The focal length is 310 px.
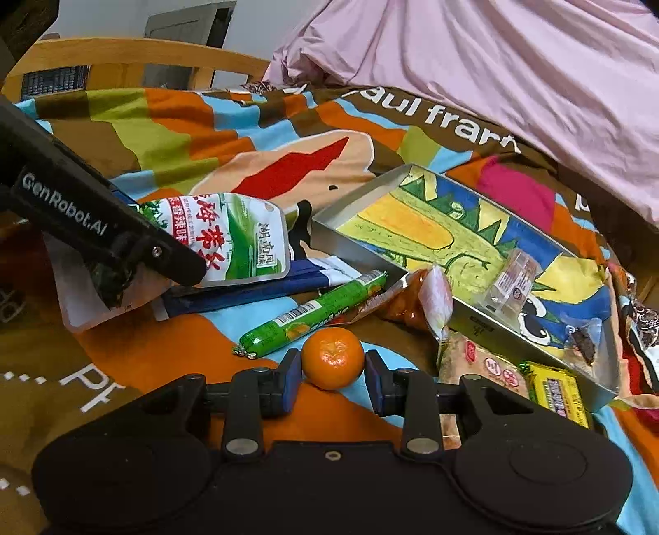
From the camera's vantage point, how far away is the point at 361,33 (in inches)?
25.80

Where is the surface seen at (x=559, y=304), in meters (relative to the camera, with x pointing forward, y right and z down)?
(0.311, 0.284, 0.025)

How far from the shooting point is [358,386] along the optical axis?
0.178 m

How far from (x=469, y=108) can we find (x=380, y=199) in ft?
1.203

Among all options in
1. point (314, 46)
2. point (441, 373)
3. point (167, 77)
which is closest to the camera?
point (441, 373)

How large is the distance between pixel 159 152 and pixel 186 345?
0.759ft

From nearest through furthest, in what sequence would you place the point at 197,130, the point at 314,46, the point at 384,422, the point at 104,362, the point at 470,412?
the point at 470,412 → the point at 104,362 → the point at 384,422 → the point at 197,130 → the point at 314,46

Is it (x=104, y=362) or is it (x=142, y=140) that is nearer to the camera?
(x=104, y=362)

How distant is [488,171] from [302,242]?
13.47 inches

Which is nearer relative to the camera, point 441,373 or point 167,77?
point 441,373

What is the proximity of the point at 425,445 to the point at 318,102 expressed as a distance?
586 millimetres

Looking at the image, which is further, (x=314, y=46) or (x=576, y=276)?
(x=314, y=46)

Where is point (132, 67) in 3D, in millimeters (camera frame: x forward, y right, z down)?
(368, -371, -401)

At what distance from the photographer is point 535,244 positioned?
372 mm

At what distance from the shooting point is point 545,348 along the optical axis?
0.821 ft

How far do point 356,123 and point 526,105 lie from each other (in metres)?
0.380

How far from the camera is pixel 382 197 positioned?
0.399 meters

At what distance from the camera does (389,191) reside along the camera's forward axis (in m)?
0.413

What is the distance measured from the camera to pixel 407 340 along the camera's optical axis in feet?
0.733

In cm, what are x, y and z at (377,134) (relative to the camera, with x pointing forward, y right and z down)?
(45.1, 7.1, -24.1)

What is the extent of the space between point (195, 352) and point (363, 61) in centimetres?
87.1

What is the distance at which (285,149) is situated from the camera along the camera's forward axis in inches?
15.78

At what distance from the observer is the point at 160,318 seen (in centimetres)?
15.8
